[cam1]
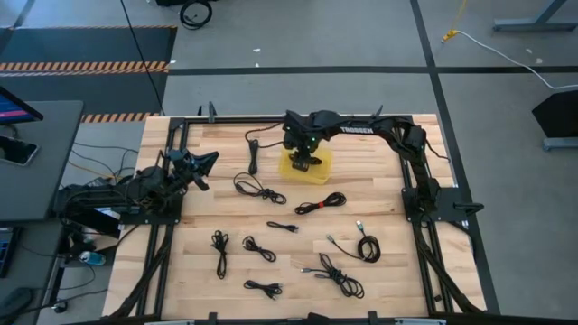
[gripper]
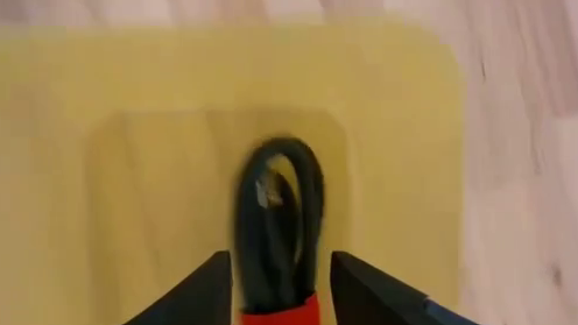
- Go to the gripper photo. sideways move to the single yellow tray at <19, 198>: left by 110 mm
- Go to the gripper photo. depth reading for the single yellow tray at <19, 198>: 164 mm
